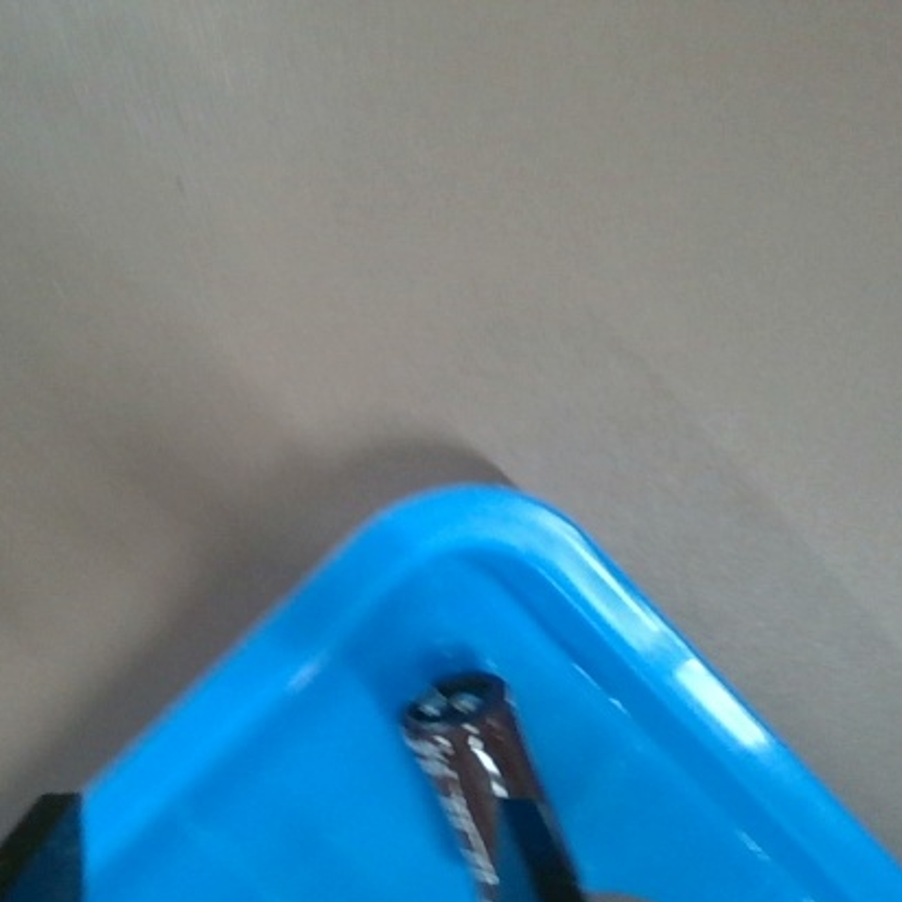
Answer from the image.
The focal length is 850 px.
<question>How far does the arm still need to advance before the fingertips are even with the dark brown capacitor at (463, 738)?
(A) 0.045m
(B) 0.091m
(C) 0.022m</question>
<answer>A</answer>
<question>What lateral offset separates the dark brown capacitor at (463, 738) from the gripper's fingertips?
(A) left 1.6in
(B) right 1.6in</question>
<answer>B</answer>
